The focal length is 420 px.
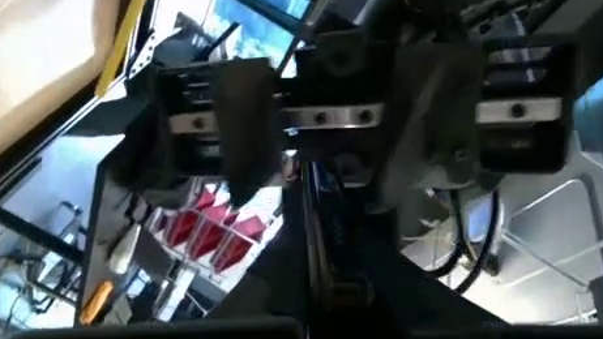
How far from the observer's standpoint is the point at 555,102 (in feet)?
0.598

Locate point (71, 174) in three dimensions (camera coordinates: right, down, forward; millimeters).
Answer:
(-1626, 32, 2949)

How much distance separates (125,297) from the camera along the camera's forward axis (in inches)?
77.30

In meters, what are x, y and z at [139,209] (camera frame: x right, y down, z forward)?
(-0.520, 0.127, 1.348)

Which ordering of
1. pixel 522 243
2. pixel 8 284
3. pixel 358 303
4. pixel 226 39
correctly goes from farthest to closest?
pixel 522 243
pixel 8 284
pixel 226 39
pixel 358 303

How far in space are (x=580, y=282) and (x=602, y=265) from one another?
0.199 meters

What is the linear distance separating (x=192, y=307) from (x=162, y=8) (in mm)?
3058

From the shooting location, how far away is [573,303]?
111.91 inches

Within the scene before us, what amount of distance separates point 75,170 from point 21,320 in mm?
1224

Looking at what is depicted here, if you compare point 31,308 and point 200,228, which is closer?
point 31,308

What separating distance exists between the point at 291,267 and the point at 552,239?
11.653 ft

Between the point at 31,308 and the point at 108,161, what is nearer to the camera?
the point at 108,161

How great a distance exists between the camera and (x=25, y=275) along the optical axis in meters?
2.937

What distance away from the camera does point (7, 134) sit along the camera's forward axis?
451 mm

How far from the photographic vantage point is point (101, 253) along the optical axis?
133.9cm

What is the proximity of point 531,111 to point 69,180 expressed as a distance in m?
3.302

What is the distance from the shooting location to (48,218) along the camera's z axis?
9.837 feet

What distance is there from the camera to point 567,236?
298.3cm

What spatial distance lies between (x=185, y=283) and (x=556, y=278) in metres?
2.742

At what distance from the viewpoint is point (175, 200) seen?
117.8cm

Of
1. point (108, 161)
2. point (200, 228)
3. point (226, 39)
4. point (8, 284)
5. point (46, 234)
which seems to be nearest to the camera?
point (108, 161)

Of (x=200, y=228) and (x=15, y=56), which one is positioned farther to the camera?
(x=200, y=228)

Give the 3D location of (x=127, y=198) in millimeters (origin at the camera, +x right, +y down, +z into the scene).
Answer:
(-509, 86, 1228)
